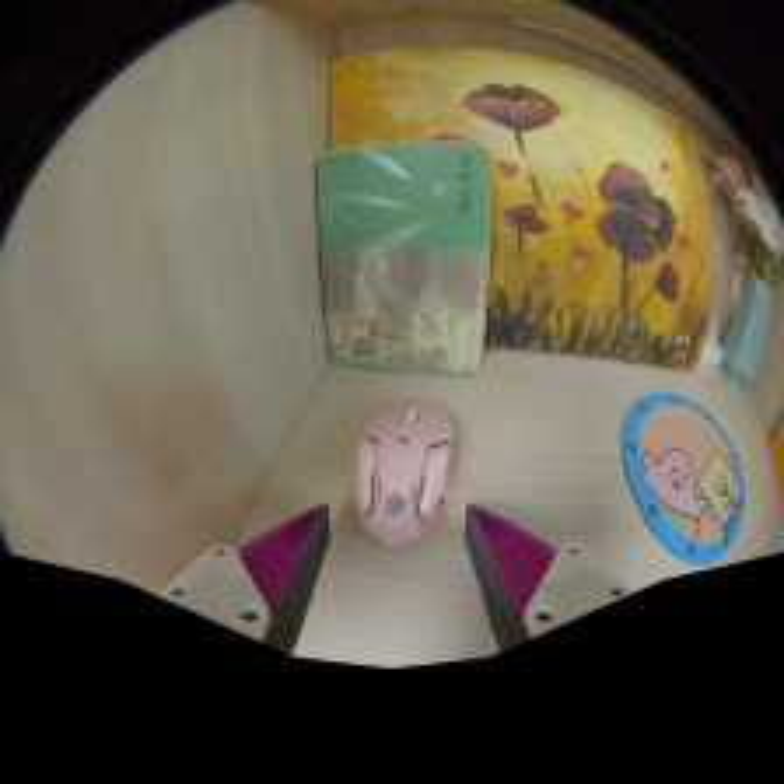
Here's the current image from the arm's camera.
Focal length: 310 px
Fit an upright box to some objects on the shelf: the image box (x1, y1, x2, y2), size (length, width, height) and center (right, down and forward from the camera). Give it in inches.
pink computer mouse: [354, 402, 455, 546]; [4.0, 2.5, 1.6]; [0.4, 2.2, 8.2] in

